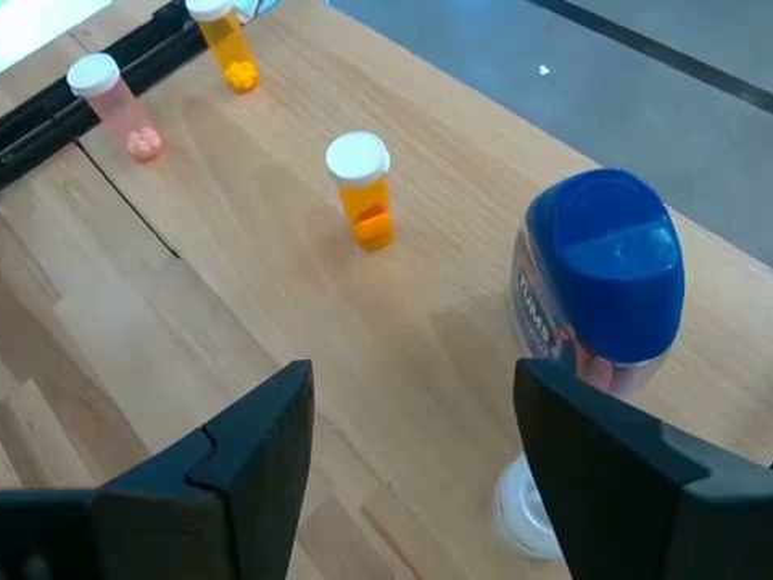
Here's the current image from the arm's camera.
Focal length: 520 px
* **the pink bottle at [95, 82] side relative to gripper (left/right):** left
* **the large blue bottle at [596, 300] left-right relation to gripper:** right
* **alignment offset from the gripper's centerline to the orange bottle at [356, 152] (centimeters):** 2 left, then 3 up
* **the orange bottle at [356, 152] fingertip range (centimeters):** 14
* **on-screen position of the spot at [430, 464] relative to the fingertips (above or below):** below
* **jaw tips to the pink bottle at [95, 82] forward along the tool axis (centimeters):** 20
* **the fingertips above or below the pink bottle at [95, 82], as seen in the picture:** below
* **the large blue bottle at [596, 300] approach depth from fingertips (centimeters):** 5
